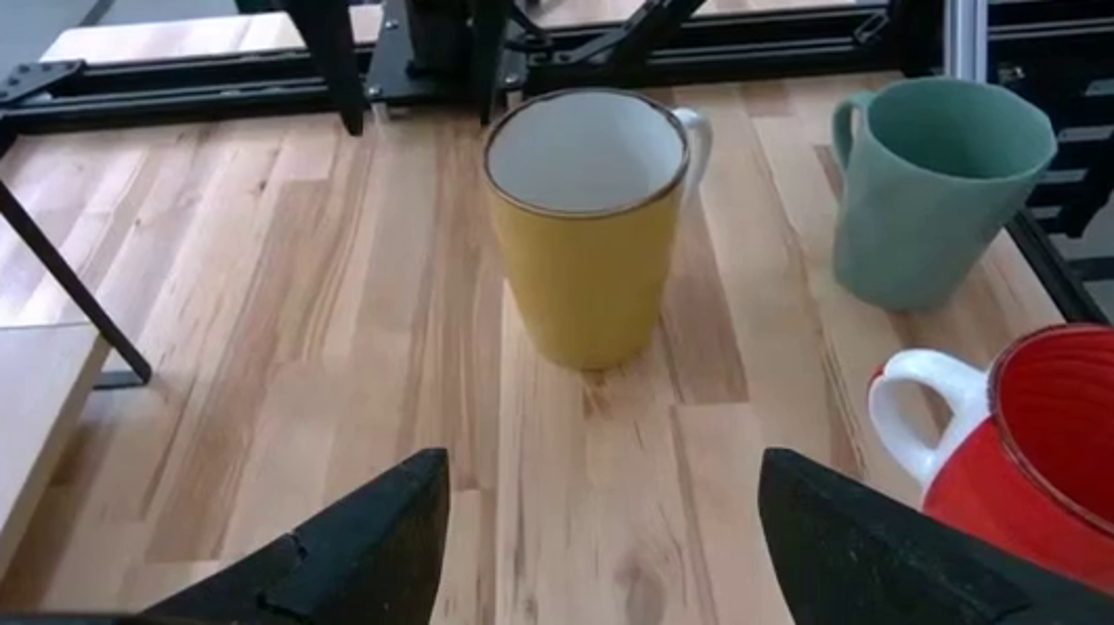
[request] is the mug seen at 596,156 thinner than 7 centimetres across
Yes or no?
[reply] No
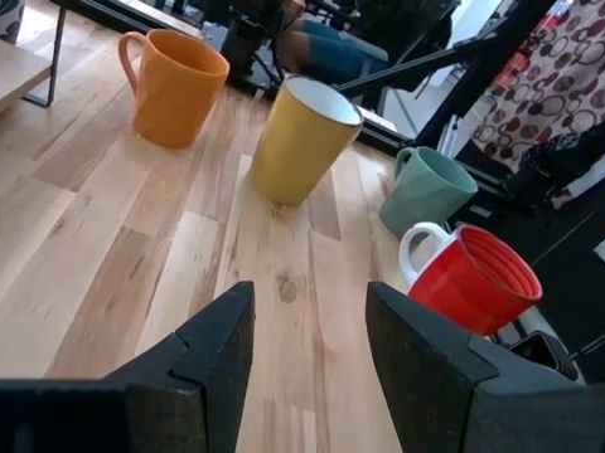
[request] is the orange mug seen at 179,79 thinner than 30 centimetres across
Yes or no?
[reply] Yes
